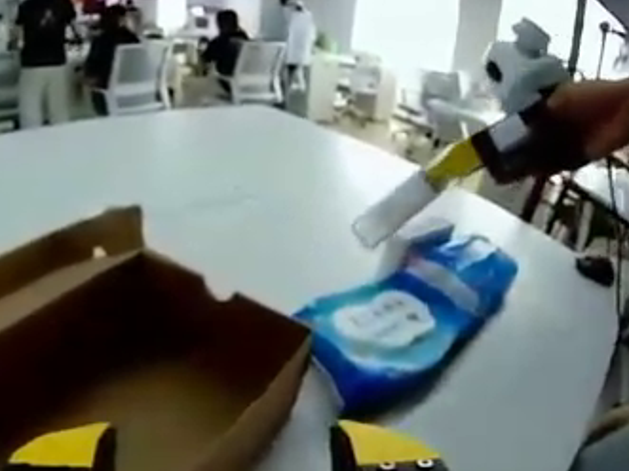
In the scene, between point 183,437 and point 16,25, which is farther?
point 16,25

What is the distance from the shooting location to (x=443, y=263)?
0.434 meters

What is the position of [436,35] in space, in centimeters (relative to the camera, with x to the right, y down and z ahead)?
(175.7, -265.2, 479.5)

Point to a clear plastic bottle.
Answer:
[394,204]

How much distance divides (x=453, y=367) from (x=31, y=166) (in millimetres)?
760

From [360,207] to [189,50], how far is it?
13.318 feet

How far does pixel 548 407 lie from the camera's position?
0.332 metres

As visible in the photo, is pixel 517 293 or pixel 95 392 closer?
pixel 95 392

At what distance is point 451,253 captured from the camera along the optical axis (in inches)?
17.93

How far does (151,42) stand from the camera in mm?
2371

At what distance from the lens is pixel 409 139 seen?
435.9 cm

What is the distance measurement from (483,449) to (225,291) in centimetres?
29.7

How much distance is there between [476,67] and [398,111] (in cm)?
125.5

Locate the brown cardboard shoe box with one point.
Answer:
[61, 378]

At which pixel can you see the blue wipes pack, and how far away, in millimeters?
[403,312], 371 millimeters

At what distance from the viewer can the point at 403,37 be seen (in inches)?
200.33

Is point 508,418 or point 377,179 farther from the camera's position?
point 377,179

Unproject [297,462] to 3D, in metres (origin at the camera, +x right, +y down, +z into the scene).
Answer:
(-0.005, 0.160, 0.254)

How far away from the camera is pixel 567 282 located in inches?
22.50

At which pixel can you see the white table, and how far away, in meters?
(234, 188), 0.645 meters

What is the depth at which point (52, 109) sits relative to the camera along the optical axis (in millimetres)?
2263
